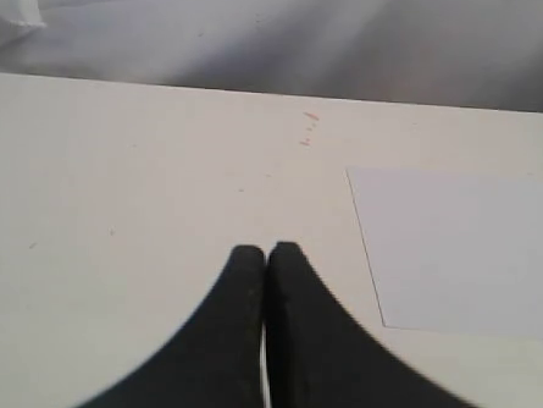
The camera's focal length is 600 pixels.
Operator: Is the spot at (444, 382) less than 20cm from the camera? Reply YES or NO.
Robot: NO
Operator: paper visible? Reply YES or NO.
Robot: YES
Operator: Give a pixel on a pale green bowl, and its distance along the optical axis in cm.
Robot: not in this picture
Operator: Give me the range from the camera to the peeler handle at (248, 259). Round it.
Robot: not found
